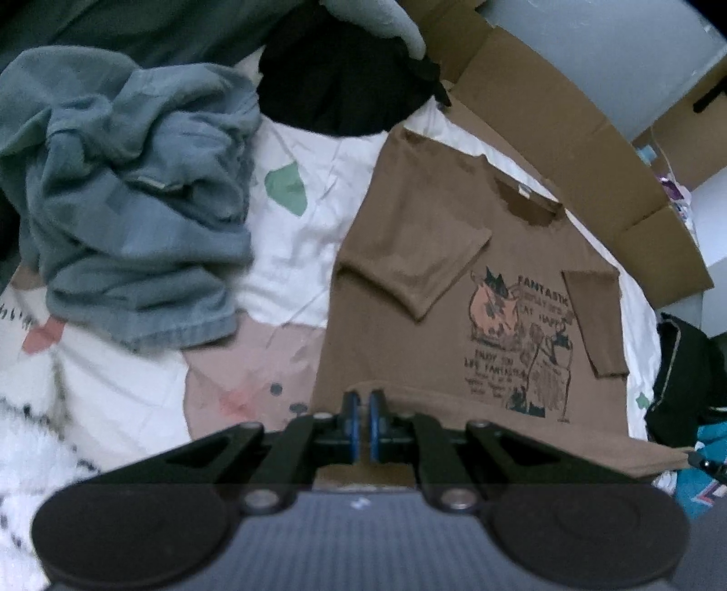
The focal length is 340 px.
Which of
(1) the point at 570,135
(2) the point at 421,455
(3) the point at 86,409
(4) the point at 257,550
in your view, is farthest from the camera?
(1) the point at 570,135

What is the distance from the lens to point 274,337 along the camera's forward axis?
0.948 ft

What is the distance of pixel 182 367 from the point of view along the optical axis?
0.251 meters

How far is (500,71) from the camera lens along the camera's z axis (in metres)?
0.502

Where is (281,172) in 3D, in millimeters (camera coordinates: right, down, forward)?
(-89, -148, 339)

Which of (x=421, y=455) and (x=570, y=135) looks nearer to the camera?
(x=421, y=455)

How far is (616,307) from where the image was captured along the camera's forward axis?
1.495 feet

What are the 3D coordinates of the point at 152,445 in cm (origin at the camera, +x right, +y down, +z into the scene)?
(-16.6, 10.9, 21.1)

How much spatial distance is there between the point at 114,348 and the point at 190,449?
240 millimetres

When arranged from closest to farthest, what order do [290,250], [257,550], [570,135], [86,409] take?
1. [257,550]
2. [86,409]
3. [290,250]
4. [570,135]

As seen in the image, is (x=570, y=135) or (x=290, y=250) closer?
(x=290, y=250)

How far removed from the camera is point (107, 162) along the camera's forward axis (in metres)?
0.190

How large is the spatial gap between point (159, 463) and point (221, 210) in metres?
0.246

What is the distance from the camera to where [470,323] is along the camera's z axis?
359mm

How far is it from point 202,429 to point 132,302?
0.118 metres

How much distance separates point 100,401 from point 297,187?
0.933 feet

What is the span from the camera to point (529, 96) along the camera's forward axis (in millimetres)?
507

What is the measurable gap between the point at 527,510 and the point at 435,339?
29.5 cm

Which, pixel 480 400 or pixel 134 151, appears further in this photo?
pixel 480 400

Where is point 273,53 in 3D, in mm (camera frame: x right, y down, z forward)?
(-123, -348, 350)

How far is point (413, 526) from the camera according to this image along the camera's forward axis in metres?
0.046

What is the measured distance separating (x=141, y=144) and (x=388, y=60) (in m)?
0.358

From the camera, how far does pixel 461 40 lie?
0.490 metres
